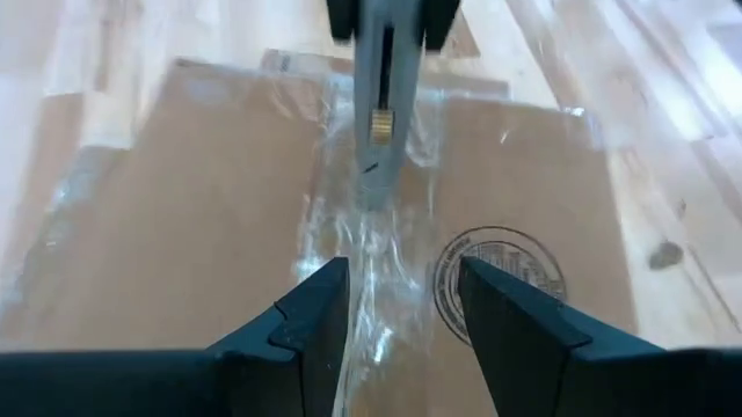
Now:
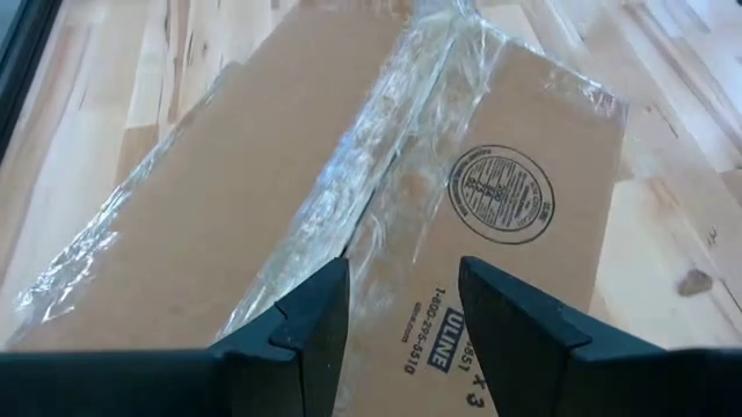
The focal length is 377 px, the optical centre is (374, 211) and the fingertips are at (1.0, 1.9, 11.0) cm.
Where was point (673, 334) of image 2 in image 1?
[643, 308]
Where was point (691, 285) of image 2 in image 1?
[662, 258]
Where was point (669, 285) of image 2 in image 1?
[641, 258]
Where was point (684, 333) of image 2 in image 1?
[654, 307]
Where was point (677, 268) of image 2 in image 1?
[649, 241]
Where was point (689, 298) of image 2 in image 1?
[660, 271]
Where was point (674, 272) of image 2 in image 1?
[645, 245]
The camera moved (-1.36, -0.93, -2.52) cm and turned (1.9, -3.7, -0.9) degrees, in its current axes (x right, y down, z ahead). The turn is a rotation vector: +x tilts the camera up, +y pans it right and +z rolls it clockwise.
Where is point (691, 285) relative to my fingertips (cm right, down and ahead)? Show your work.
In image 1: (662, 258)
Lens distortion: small
Corrected for the turn = (662, 258) rotated by (-1.9, 3.7, 0.9) degrees = (703, 279)
Parallax in x = 703 − 691 = 12 px
Pixels from centre = 703 − 374 = 329 px
Depth = (focal length × move right − pixels from centre × move ahead) ÷ parallax = (377 × (-1.36) − 329 × (-2.52)) ÷ 12 = (-512.72 − (-829.08)) ÷ 12 = 316.36 ÷ 12 = 26.4 cm
Right of the camera ≈ 22.6 cm
Down from the camera ≈ 5.2 cm
From the fingertips = (right, down, depth) − fingertips = (22.6, 5.2, 26.4) − (1.0, 1.9, 11.0) = (21.6, 3.3, 15.4) cm
If I closed now, would that point be between the fingertips? no
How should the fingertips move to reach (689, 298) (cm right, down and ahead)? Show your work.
In image 1: (660, 271)
Lens distortion: small
Corrected for the turn = (660, 271) rotated by (-1.9, 3.7, 0.9) degrees = (701, 292)
Parallax in x = 701 − 689 = 12 px
Pixels from centre = 701 − 374 = 327 px
Depth = (focal length × move right − pixels from centre × move ahead) ÷ parallax = (377 × (-1.36) − 327 × (-2.52)) ÷ 12 = (-512.72 − (-824.04)) ÷ 12 = 311.32 ÷ 12 = 25.9 cm
Right of the camera ≈ 22.0 cm
Down from the camera ≈ 6.0 cm
From the fingertips = (right, down, depth) − fingertips = (22.0, 6.0, 25.9) − (1.0, 1.9, 11.0) = (21.0, 4.1, 14.9) cm
If I closed now, would that point be between the fingertips? no
